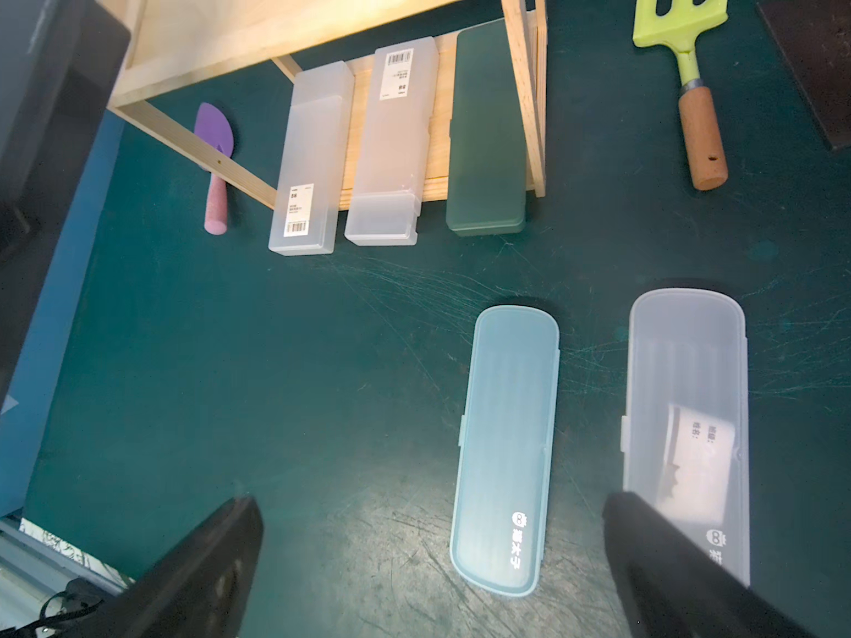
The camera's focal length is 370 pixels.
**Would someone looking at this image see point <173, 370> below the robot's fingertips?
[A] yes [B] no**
B

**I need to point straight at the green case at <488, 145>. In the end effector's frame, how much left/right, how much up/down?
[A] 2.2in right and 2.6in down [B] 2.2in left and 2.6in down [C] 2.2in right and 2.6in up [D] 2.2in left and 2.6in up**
C

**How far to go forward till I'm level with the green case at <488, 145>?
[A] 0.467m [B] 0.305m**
B

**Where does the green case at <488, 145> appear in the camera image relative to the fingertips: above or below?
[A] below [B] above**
B

